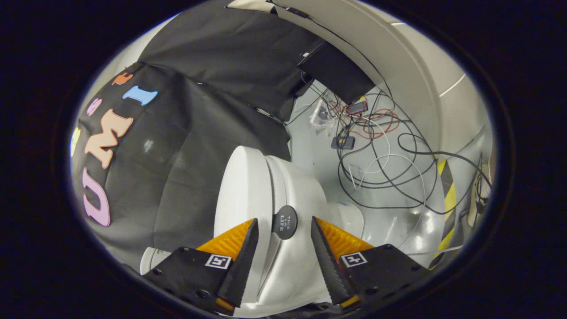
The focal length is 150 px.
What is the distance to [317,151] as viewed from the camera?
2.392 feet

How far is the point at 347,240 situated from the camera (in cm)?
9.3

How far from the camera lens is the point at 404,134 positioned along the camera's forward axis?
0.347 m

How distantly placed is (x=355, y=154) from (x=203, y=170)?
709mm

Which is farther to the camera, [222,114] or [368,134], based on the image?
[222,114]

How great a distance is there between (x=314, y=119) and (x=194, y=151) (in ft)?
2.197

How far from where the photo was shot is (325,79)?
1.586 ft

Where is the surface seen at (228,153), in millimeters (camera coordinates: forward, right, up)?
(783, -335, 81)

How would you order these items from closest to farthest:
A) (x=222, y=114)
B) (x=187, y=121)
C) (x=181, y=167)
(x=181, y=167) < (x=187, y=121) < (x=222, y=114)

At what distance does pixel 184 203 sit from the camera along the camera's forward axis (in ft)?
1.726

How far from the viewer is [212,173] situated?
68.1 centimetres

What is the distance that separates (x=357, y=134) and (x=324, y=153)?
198 mm

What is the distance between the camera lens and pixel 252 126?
967 millimetres

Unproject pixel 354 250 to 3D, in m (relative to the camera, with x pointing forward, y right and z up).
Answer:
(0.077, 0.048, -0.069)

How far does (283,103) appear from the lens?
3.492 feet

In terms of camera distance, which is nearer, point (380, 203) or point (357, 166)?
point (380, 203)

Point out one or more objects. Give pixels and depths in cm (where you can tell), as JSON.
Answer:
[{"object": "white toilet", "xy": [301, 190]}, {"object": "black box", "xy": [336, 71], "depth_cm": 44.2}, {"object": "white curved wall", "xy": [398, 57]}]

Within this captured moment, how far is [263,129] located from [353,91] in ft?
2.265
